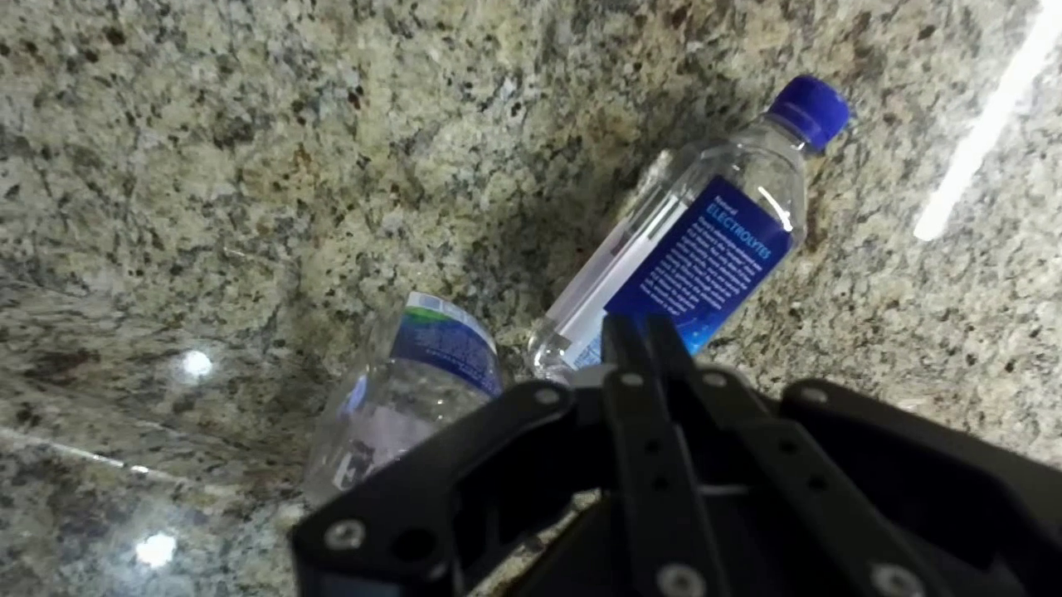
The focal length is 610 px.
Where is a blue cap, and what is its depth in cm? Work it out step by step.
Pixel: (809, 104)
Opposite edges: (784, 88), (840, 131)
Apparent size = sqrt((840 - 784)^2 + (131 - 88)^2) = 71 px
True size ≈ 3.0 cm
Depth = focal length * true size / apparent size = 610 * 3.0 / 71 = 25.8 cm
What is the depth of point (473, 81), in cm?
28.9
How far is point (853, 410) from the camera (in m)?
0.115
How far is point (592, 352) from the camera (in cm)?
26.8
